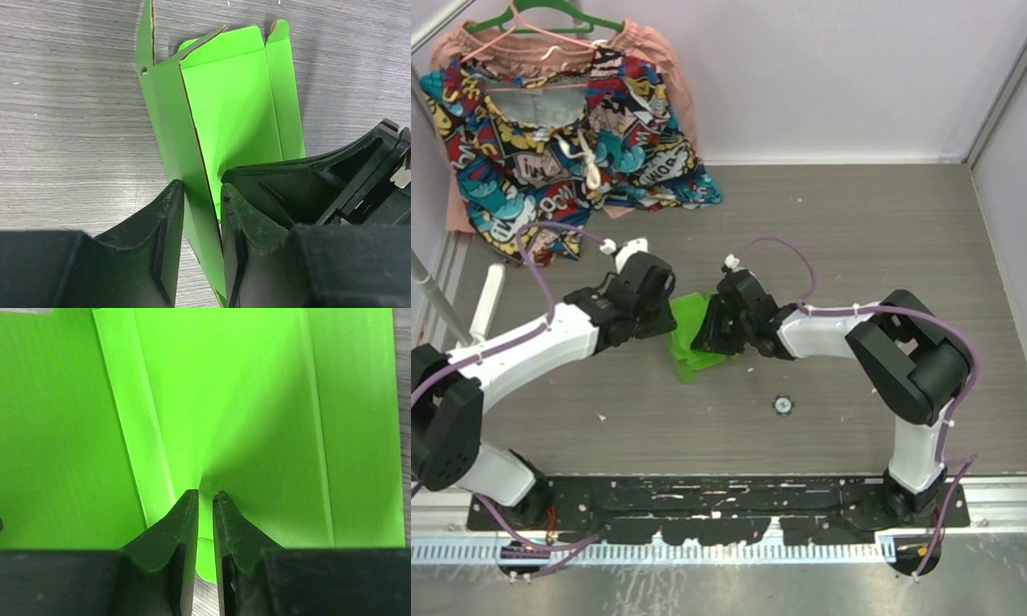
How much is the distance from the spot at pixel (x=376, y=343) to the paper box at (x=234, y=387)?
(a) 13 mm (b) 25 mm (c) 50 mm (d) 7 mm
(c)
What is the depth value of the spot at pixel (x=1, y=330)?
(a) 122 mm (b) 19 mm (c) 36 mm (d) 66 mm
(a)
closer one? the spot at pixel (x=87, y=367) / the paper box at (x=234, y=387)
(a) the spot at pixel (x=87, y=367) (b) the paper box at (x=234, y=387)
(b)
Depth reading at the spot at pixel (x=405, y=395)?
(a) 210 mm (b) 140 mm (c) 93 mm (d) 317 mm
(c)
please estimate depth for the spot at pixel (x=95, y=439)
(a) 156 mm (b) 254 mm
(a)
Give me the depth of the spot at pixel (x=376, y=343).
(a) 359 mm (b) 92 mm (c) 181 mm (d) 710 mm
(b)
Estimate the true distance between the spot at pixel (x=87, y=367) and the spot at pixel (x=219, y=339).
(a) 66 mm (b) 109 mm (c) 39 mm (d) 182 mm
(a)
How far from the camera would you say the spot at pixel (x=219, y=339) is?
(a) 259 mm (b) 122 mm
(b)
